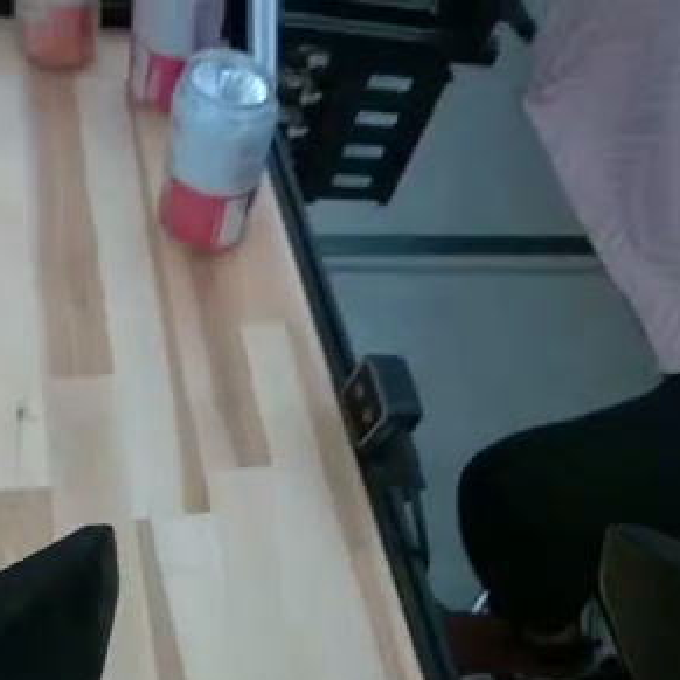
Q: check: width of the silver diet can at (225, 106) < 40 mm?
A: No
Q: wondering how long the silver diet can at (225, 106) is
A: Roughly 126 mm
Q: Please report the distance between the lens and the silver diet can at (225, 106).
A: Roughly 454 mm
